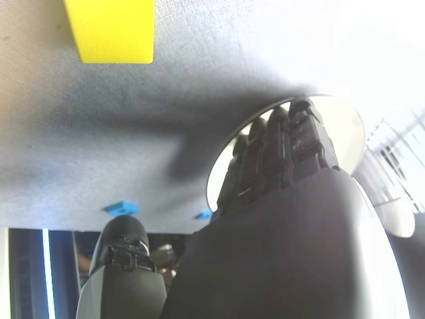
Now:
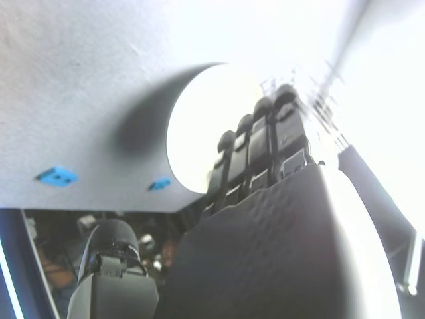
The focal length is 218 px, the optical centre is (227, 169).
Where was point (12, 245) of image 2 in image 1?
[59, 250]
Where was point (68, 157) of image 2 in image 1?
[138, 194]
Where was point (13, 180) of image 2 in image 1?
[82, 210]
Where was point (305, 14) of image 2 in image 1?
[415, 74]
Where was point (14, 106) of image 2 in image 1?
[107, 155]
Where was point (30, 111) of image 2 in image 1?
[120, 159]
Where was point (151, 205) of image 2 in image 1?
[190, 228]
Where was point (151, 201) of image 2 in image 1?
[192, 226]
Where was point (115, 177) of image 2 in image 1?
[171, 208]
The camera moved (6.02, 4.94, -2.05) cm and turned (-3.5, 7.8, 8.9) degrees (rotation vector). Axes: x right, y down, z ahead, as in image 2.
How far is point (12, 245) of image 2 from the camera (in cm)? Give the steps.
Match in image 1: (59, 250)
Lens distortion: too large to triangulate
Depth ≈ 46.4 cm
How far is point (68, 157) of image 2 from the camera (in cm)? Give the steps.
Match in image 1: (138, 194)
Lens distortion: small
Corrected for the turn = (138, 194) rotated by (3.5, -7.8, -8.9) degrees = (106, 198)
Parallax in y = 198 − 157 = 41 px
Pixels from centre = 198 − 169 = 29 px
Depth = (focal length × move down − pixels from centre × move ahead) / parallax = (218 × 4.94 − 29 × (-2.05)) / 41 = (1076.92 − (-59.45)) / 41 = 1136.37 / 41 = 27.7 cm
